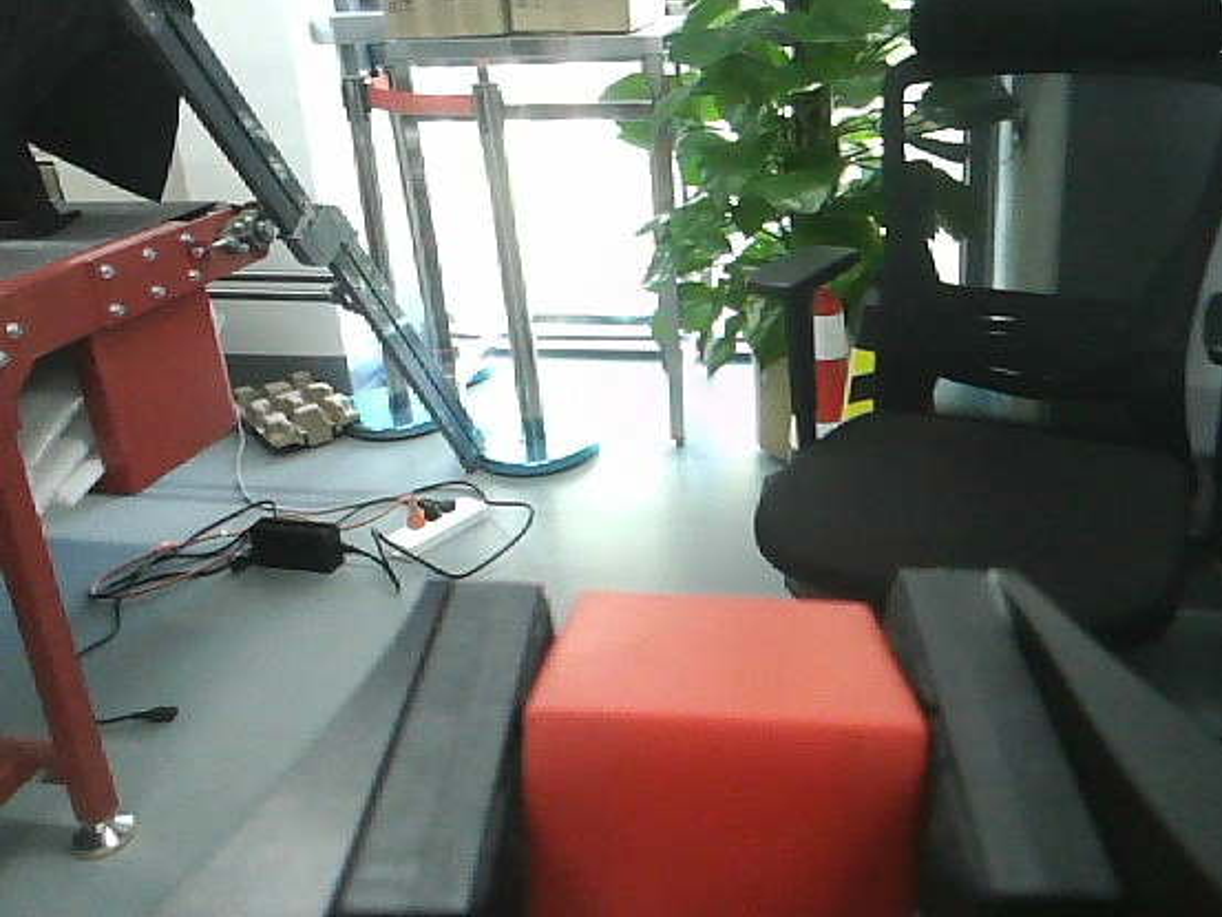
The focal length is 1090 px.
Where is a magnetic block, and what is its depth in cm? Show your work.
Position in the image: (730, 745)
Edges: (524, 754), (924, 754)
Apparent span = 924 - 524 = 400 px
True span ≈ 3.0 cm
Depth = focal length * true span / apparent span = 1090 * 3.0 / 400 = 8.2 cm
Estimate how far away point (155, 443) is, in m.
1.54
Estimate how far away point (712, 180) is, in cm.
205.6
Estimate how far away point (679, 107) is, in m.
2.10
